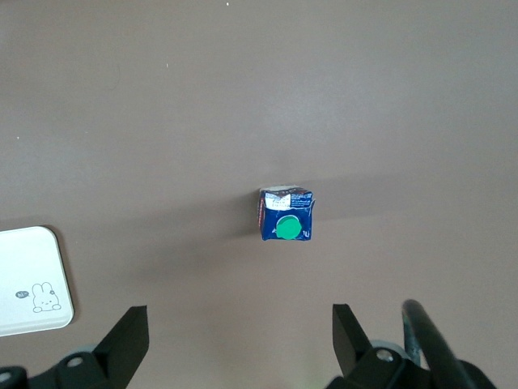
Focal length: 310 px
### How much up-down offset separates the milk at pixel (285, 215) from the TCP's approach line in the tool frame, in centimetres?
About 0.3 cm up.

### distance from camera to the milk at pixel (285, 215), in centimetres?
I'd estimate 42.0 cm.

### The milk at pixel (285, 215) sits on which side of the fingers, left or right?
I'd say right.

